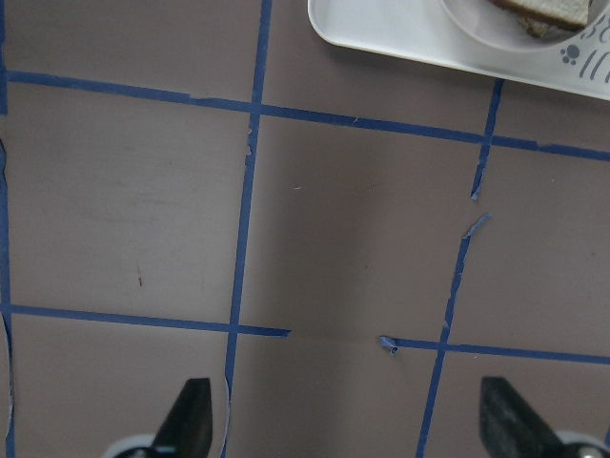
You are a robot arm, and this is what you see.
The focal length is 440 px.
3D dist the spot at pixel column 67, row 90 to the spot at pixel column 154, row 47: 9.4 cm
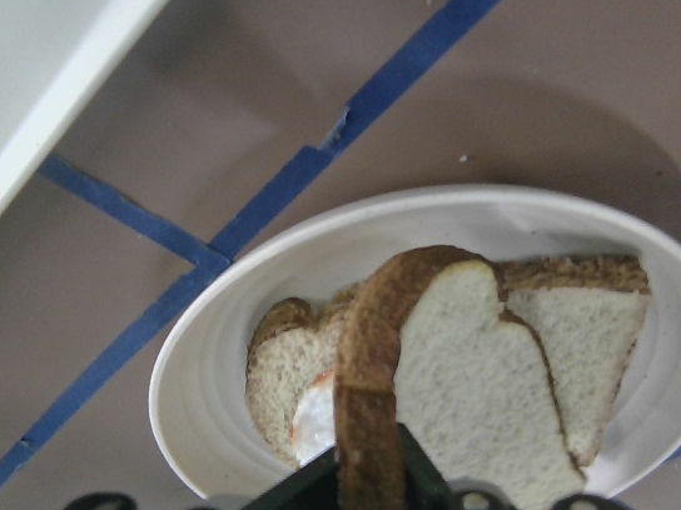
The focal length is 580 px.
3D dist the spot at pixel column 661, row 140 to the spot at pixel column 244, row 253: 13.1 cm
